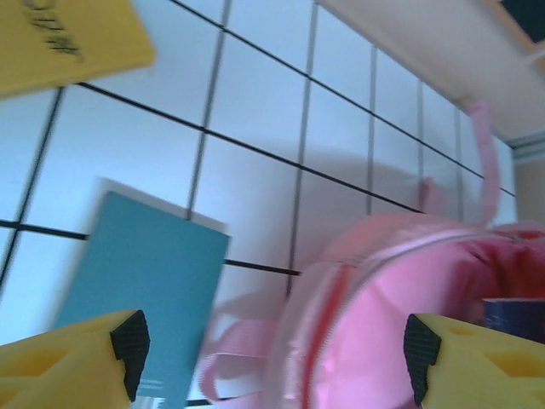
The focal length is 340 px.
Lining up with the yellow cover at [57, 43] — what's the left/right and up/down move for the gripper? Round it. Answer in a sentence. Move 14 cm left and 7 cm up to align with the yellow cover at [57, 43].
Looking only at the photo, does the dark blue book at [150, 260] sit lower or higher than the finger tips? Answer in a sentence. In the photo, the dark blue book at [150, 260] appears higher than the finger tips.
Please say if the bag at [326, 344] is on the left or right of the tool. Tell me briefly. Right, I think.
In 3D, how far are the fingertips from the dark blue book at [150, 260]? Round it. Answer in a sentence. It's 15 cm.
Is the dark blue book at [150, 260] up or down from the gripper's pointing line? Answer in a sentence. To aim directly at the dark blue book at [150, 260], the end effector must shift, in its own frame, down.
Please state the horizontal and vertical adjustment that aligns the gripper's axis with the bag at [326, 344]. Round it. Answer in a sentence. In the gripper's own frame, pointing the fingers straight at the bag at [326, 344] calls for a shift of 3 cm right and 8 cm down.
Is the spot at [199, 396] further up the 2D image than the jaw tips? No.
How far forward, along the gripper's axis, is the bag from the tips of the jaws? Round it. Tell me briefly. Close to 7 cm.
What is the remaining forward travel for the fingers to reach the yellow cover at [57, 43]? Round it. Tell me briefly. The yellow cover at [57, 43]: 16 cm.
